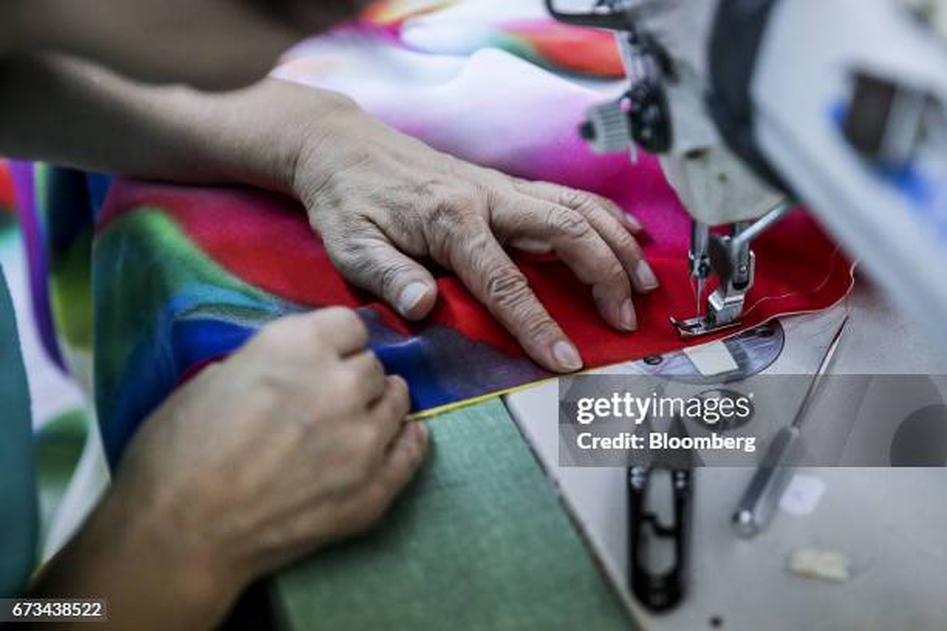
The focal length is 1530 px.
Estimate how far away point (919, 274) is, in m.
0.56
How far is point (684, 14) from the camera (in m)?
0.64
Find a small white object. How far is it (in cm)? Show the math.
Position in the image: (820, 565)
Endpoints: (789, 559), (847, 569)
Size in pixels = √((847 - 789)² + (569 - 559)²) = 59 px
Physical size ≈ 2.5 cm
Depth = focal length × physical size / size in pixels = 1530 × 2.5 / 59 = 64.8 cm
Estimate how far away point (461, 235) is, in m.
0.81
